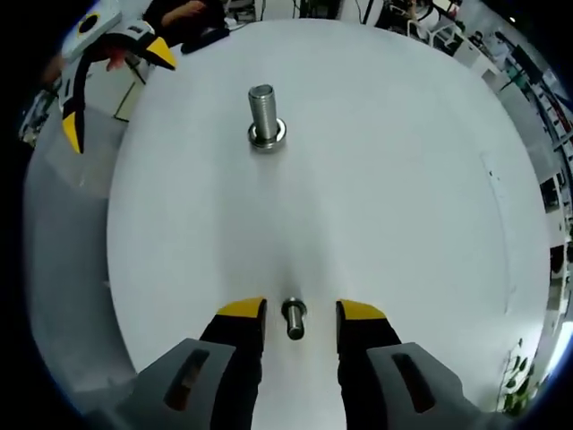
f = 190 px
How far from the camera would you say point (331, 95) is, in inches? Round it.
8in
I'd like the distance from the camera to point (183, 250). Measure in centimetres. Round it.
15cm
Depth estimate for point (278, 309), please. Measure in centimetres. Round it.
14cm
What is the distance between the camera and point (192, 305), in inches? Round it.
6in
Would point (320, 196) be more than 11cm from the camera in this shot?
yes
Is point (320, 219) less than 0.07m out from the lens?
no
